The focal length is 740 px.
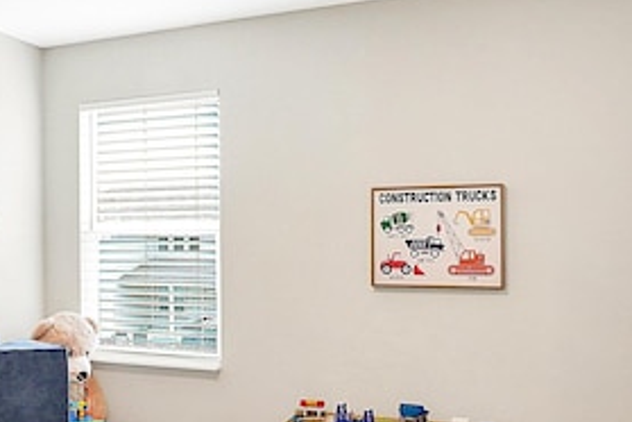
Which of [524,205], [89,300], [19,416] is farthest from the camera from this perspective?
[89,300]

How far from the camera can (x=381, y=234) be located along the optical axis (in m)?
4.08

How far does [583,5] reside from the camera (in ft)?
12.8

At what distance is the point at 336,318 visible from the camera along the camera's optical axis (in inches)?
163

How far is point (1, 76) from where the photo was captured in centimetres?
432

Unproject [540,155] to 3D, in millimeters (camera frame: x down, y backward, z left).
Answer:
(-260, -3927, -1053)

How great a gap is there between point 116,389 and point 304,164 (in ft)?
6.07

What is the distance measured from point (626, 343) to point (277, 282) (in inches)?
67.7

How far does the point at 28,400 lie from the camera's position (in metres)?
3.31

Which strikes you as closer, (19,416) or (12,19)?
(19,416)

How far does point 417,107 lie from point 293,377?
5.29 feet

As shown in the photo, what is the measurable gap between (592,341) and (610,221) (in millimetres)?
573

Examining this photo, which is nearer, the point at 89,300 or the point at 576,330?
the point at 576,330

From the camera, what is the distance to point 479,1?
401 centimetres

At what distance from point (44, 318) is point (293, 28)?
242 cm

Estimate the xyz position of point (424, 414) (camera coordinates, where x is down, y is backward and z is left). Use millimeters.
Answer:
(1033, -3887, -530)

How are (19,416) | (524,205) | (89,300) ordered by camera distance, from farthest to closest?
(89,300), (524,205), (19,416)

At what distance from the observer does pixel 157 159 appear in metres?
4.63

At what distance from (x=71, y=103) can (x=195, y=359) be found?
1850 mm

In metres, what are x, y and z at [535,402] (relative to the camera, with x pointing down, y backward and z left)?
(0.95, -3.87, -1.04)

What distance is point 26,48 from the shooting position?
180 inches

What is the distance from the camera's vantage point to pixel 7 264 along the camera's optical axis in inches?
171
